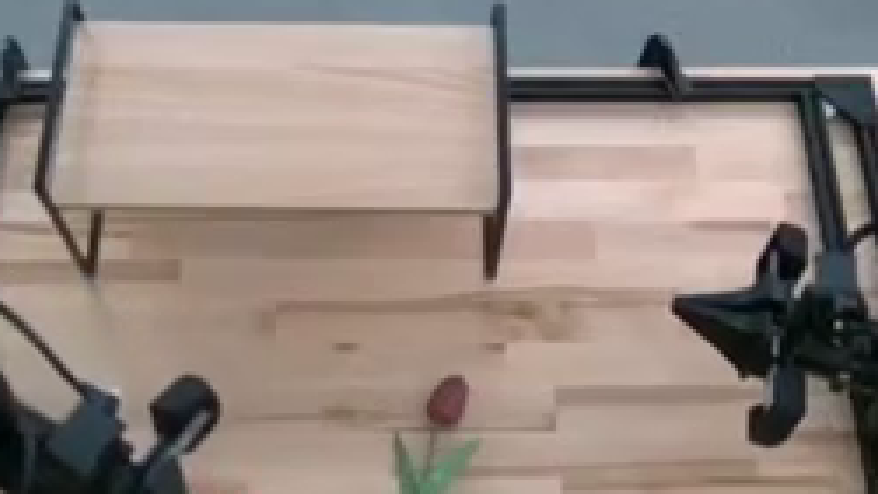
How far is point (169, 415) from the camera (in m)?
0.720
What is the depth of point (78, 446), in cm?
65.2
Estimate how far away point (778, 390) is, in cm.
80.8
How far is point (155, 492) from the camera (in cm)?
69.1
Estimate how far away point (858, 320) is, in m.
0.801
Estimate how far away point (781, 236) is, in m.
0.906
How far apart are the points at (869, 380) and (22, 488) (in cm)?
62.4
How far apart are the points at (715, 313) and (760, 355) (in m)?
0.047
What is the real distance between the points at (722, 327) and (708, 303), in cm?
2.2
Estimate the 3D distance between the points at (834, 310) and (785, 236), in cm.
11.0
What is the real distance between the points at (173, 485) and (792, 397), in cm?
44.3
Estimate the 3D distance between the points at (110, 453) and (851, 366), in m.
0.554
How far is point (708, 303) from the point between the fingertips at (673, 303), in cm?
2.7
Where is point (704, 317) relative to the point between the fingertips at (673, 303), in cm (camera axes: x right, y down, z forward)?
2.1, 1.0, -1.4
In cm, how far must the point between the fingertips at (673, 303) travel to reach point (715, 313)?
3.3
